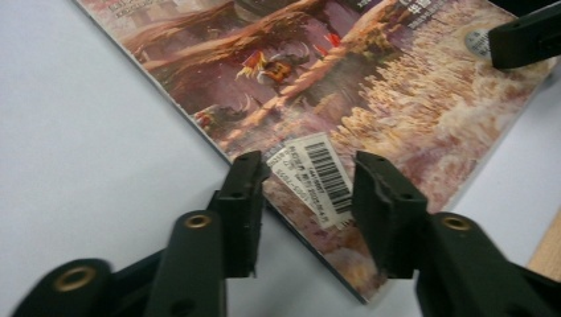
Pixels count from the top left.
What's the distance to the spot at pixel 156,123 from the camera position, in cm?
13.1 cm.
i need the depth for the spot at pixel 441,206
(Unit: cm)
11.6 cm.
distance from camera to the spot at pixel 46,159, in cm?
11.8 cm.
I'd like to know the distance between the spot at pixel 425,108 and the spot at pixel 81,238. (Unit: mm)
155 mm.
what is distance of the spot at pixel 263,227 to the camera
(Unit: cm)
10.9 cm.
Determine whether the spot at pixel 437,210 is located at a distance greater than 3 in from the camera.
Yes.
